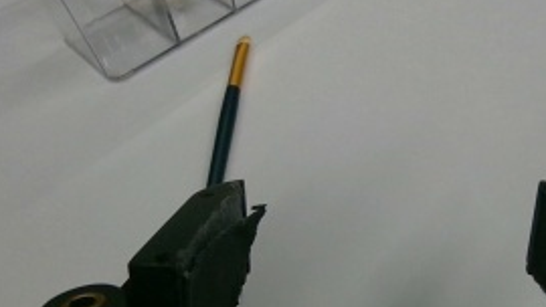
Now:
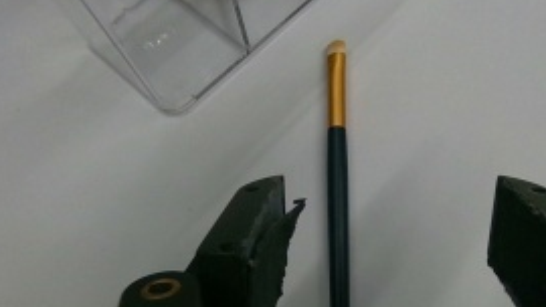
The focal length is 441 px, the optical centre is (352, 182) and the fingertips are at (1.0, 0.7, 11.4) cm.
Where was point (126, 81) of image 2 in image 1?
[85, 61]
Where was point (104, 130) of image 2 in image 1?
[61, 90]
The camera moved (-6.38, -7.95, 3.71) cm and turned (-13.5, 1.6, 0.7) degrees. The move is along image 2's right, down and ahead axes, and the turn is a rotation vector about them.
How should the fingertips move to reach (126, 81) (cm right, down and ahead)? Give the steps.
Same point in image 1: (85, 61)
Lens distortion: small
Without the rotation = (85, 61) rotated by (13.5, -1.6, -0.7) degrees = (37, -61)
Shift in y = -61 − 81 = -142 px
Pixels from centre = -61 − 182 = -243 px
Depth = (focal length × move down − pixels from centre × move ahead) / shift = (441 × (-7.95) − (-243) × 3.71) / (-142) = (-3505.95 − (-901.53)) / (-142) = -2604.42 / (-142) = 18.3 cm
Right of the camera = (x − centre x) × depth / focal length = (126 − 352) × 18.3 / 441 = -9.4 cm
Down from the camera = (y − centre y) × depth / focal length = (81 − 182) × 18.3 / 441 = -4.2 cm
From the fingertips = (right, down, depth) − fingertips = (-9.4, -4.2, 18.3) − (1.0, 0.7, 11.4) = (-10.4, -4.9, 6.9) cm
Between the fingers? no
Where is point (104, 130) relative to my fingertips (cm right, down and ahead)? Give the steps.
Same point in image 1: (61, 90)
Lens distortion: small
Without the rotation = (61, 90) rotated by (13.5, -1.6, -0.7) degrees = (16, -25)
Shift in y = -25 − 130 = -155 px
Pixels from centre = -25 − 182 = -207 px
Depth = (focal length × move down − pixels from centre × move ahead) / shift = (441 × (-7.95) − (-207) × 3.71) / (-155) = (-3505.95 − (-767.97)) / (-155) = -2737.98 / (-155) = 17.7 cm
Right of the camera = (x − centre x) × depth / focal length = (104 − 352) × 17.7 / 441 = -10.0 cm
Down from the camera = (y − centre y) × depth / focal length = (130 − 182) × 17.7 / 441 = -2.1 cm
From the fingertips = (right, down, depth) − fingertips = (-10.0, -2.1, 17.7) − (1.0, 0.7, 11.4) = (-11.0, -2.8, 6.3) cm
Between the fingers? no
